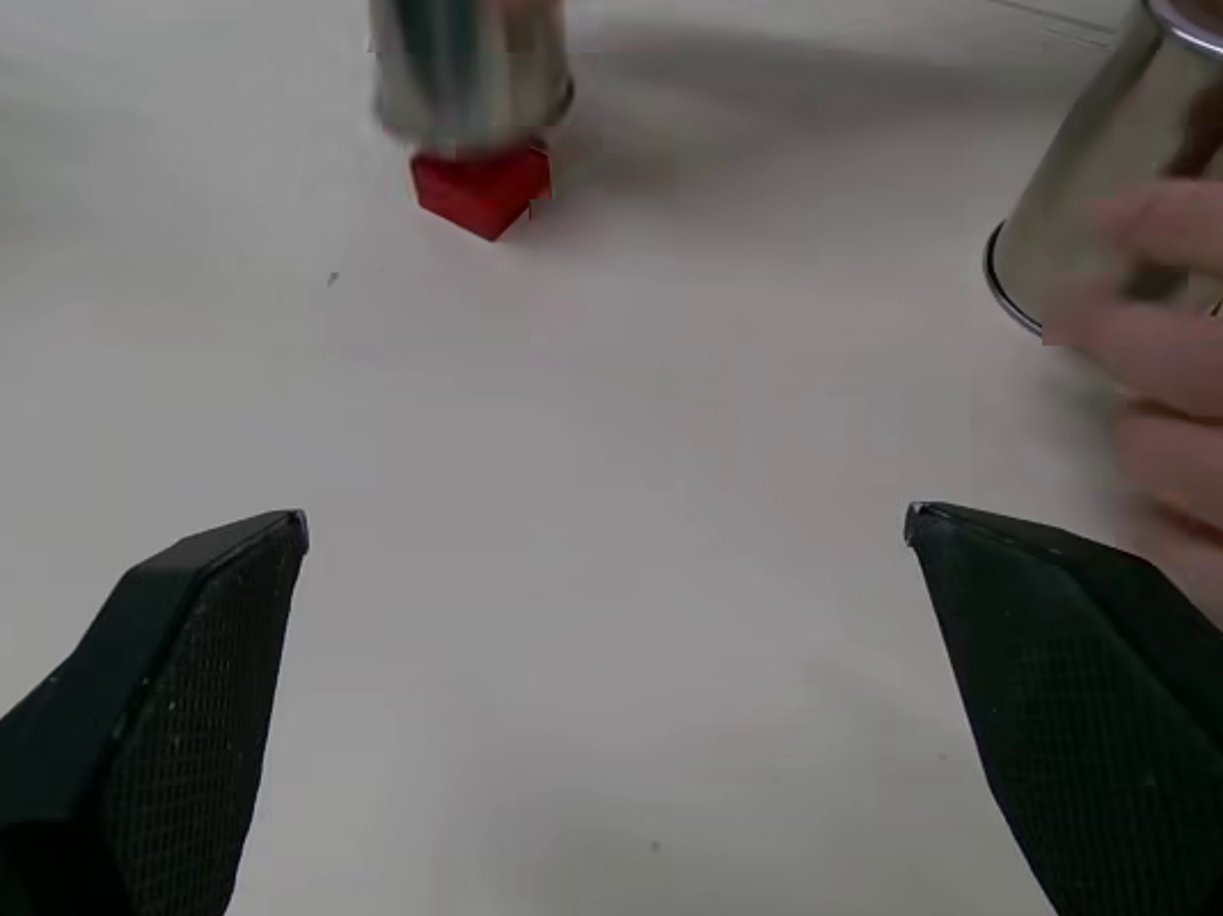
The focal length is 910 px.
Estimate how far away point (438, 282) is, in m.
0.277
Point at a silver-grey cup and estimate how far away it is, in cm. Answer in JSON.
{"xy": [470, 72], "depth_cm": 24.5}
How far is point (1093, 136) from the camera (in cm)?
21.7
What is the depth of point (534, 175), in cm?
28.2
